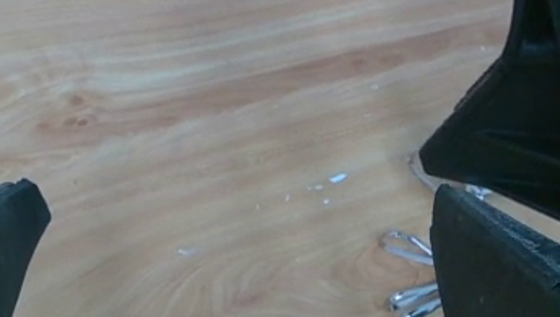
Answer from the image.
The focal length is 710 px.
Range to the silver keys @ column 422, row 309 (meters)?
0.316 m.
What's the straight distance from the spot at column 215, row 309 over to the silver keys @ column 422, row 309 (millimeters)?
91 mm.
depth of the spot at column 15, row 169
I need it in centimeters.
29.6 cm.
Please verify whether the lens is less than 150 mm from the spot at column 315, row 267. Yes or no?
No.
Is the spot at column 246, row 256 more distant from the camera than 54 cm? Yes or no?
No.
